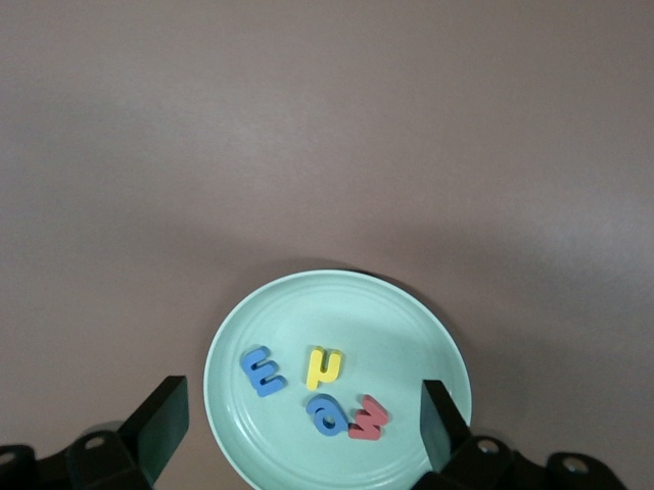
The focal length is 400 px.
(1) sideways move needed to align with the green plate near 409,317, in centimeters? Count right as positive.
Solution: 6.9
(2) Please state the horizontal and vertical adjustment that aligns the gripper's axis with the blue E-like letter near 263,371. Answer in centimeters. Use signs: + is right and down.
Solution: [-4.3, 4.7]
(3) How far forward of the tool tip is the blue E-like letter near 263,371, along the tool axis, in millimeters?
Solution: 145
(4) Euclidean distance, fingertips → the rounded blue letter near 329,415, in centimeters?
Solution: 16.5
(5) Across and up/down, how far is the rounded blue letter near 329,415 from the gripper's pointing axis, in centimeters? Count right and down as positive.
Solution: [1.0, 8.3]
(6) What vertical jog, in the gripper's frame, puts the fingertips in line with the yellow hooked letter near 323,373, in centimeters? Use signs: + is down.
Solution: 4.5
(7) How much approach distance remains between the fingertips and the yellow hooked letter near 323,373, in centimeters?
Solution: 13.7
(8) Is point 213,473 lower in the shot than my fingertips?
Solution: yes
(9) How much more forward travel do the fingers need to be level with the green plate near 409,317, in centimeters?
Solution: 13.0
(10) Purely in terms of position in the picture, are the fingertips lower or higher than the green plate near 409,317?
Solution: lower
